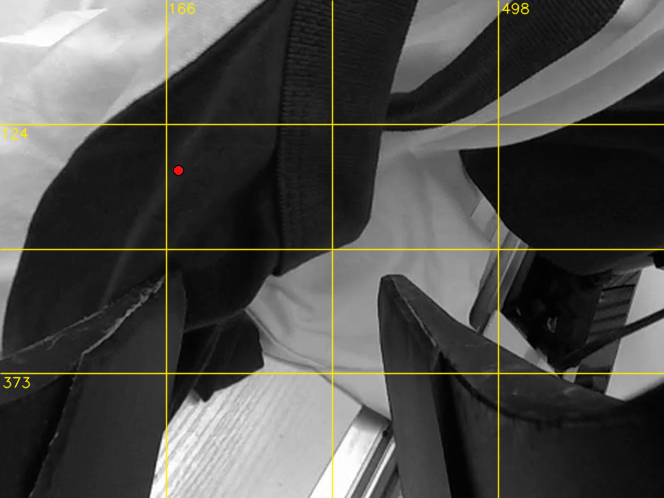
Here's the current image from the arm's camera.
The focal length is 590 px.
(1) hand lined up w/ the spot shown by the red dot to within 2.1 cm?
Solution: No
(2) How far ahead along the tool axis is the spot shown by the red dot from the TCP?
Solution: 1.5 cm
